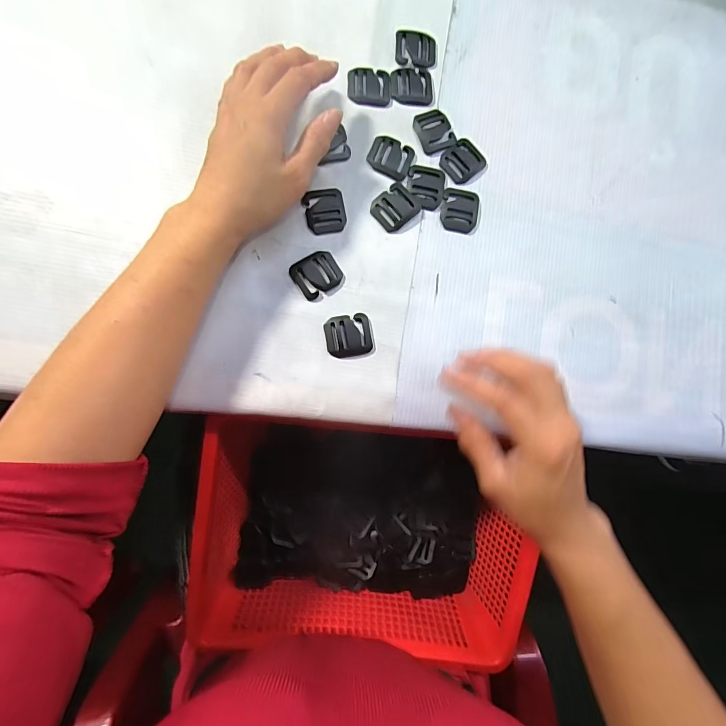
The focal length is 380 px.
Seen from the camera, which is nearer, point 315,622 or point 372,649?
point 372,649

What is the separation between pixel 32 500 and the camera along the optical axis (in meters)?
0.191

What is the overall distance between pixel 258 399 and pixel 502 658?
0.330 metres

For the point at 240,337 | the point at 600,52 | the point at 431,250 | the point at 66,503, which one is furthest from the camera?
the point at 600,52

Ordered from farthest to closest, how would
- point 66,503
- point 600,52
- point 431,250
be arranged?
point 600,52 → point 431,250 → point 66,503

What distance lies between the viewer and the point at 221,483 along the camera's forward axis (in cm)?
33.6

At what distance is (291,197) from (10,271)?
0.202m

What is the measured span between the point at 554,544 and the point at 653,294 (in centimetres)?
23.2

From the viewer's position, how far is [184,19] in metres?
0.303

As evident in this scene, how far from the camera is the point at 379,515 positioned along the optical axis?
40.2 cm

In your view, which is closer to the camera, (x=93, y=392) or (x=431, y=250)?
(x=93, y=392)

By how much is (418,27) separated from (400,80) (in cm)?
5.0

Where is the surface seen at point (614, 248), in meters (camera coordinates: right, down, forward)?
(0.216, -0.098, 0.329)

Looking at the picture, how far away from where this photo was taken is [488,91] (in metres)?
0.332

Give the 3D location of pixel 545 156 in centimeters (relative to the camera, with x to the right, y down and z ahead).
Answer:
(15.8, -17.8, 33.1)

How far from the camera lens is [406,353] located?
0.299m

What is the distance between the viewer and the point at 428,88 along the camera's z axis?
32.4 centimetres

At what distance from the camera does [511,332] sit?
312 millimetres

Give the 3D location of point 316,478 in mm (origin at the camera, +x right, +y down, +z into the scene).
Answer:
(-49, 122, 406)

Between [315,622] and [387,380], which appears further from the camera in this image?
[315,622]

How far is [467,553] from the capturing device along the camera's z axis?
41.6 cm

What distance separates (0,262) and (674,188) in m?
0.543

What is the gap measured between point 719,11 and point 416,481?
552 mm
